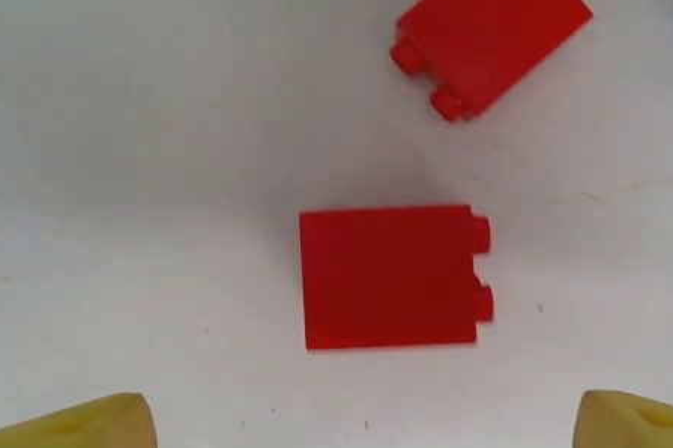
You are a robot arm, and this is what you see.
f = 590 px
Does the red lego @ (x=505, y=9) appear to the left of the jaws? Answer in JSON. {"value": false}
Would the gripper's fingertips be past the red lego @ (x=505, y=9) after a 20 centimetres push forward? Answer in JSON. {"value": true}
